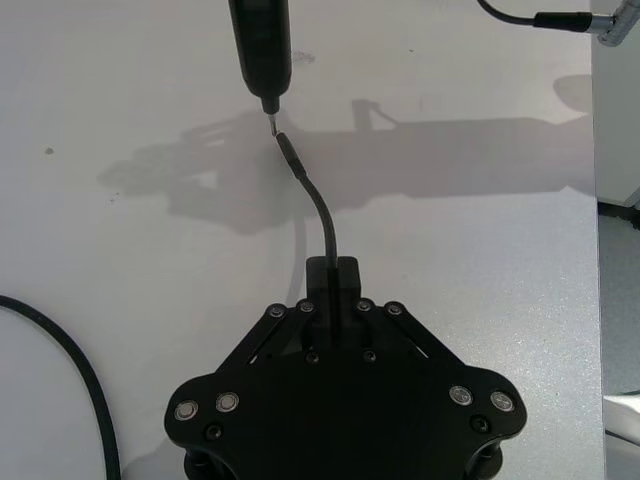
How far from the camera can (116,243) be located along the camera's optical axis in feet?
0.619

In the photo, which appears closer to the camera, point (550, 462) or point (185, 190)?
point (550, 462)

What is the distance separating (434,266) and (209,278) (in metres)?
0.108

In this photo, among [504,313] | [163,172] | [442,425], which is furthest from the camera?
[163,172]

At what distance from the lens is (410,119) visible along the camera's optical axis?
0.263 metres

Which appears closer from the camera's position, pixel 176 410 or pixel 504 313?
pixel 176 410

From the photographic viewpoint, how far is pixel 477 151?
0.245m

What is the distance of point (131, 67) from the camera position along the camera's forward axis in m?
0.279

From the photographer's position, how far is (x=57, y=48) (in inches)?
11.30

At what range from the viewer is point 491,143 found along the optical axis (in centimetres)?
24.9

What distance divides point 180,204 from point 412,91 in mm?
181

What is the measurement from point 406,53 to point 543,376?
25.2cm

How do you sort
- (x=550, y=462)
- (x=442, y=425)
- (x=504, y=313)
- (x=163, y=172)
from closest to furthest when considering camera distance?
1. (x=442, y=425)
2. (x=550, y=462)
3. (x=504, y=313)
4. (x=163, y=172)

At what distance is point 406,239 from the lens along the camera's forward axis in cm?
20.4

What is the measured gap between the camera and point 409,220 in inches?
8.32

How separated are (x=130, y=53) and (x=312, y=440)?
0.306m

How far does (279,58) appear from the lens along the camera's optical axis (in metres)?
0.156

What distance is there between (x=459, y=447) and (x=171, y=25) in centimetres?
35.7

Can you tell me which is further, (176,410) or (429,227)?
(429,227)

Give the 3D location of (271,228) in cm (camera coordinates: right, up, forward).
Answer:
(-2.6, 0.3, 20.1)

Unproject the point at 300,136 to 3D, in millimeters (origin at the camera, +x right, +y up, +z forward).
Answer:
(-13, 61, 247)

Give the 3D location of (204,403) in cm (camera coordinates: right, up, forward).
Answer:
(-3.0, -4.3, 9.9)

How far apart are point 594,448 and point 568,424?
0.037 ft
